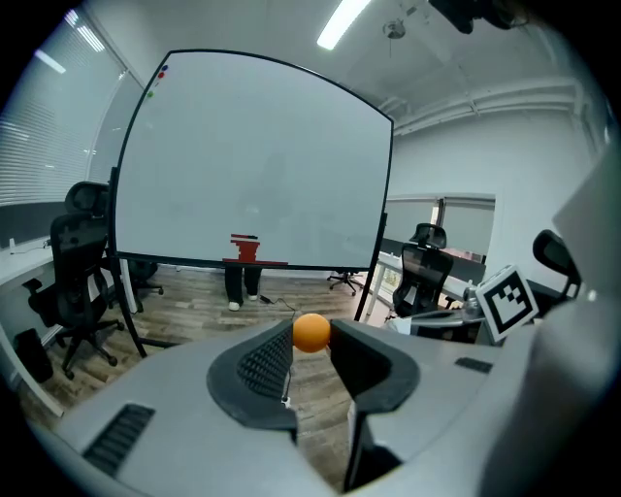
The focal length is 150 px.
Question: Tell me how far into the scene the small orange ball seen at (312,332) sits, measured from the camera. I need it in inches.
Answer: 4.0 inches

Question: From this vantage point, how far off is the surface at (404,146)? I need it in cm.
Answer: 212.3 centimetres

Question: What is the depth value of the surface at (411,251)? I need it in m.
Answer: 1.196 metres

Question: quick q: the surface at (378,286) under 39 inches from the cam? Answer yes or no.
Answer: no

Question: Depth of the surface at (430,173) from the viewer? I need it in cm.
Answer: 173.7 centimetres

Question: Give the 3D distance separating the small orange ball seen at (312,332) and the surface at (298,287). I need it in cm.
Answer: 227.1 centimetres

